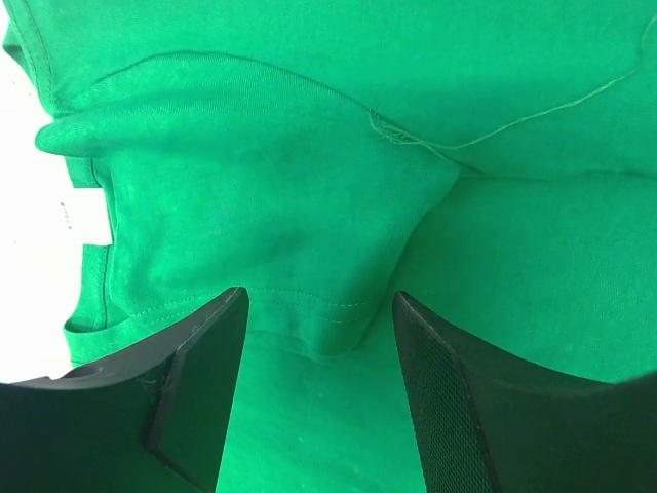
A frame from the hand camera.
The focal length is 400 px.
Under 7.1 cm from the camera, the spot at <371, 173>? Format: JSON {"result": false}
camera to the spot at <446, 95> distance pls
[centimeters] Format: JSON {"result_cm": 12.5}
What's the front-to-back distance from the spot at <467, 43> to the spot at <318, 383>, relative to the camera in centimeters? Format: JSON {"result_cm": 6.2}
